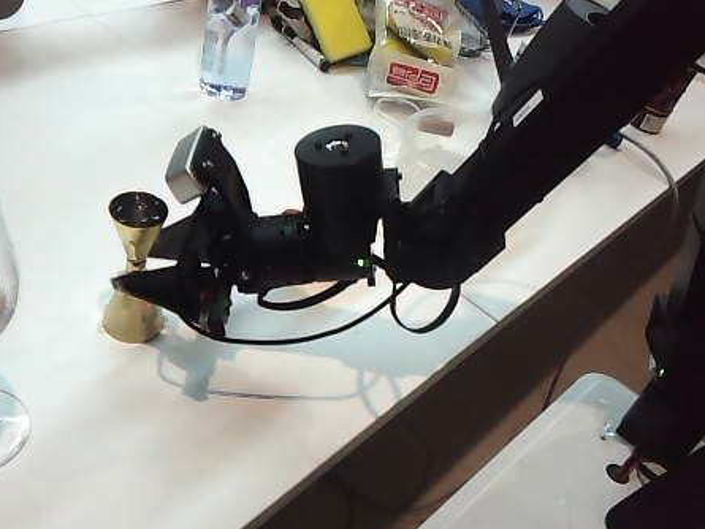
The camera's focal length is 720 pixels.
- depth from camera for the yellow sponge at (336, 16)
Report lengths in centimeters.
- 103.7 cm
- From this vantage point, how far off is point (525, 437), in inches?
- 24.7 in
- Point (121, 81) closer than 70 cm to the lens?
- Nope
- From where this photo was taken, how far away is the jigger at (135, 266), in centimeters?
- 55.9 cm
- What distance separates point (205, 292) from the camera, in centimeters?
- 51.9 cm
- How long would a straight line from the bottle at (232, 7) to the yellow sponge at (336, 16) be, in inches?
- 9.3 in
